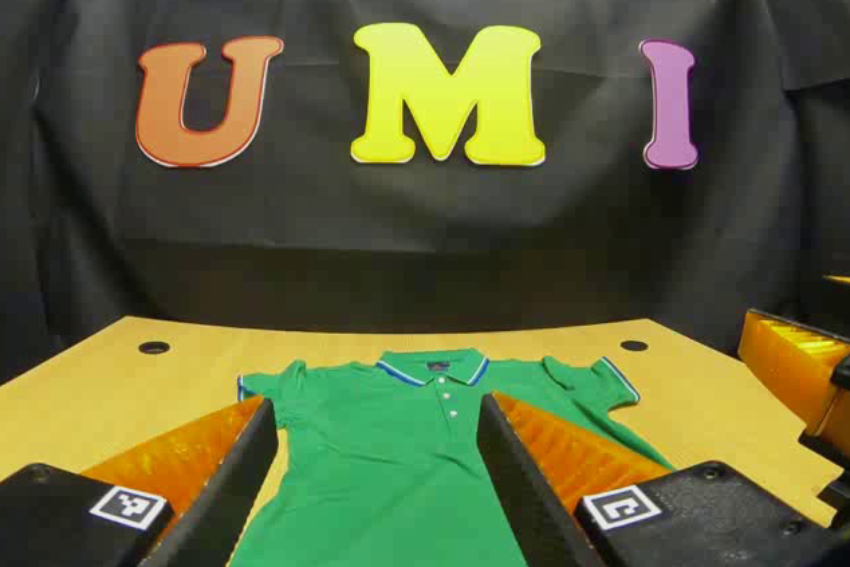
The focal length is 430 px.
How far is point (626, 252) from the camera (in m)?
0.727
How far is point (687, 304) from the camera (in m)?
0.702
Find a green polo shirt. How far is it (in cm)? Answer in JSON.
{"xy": [377, 540], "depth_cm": 25.1}
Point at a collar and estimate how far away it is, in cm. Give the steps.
Pixel: (408, 366)
Endpoints: (377, 367), (486, 367)
Size in the image = 486 - 377 = 109 px
Actual size ≈ 15.7 cm
Distance from the camera = focal length × actual size / size in the image = 430 × 15.7 / 109 = 61.9 cm
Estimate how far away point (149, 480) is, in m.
0.078
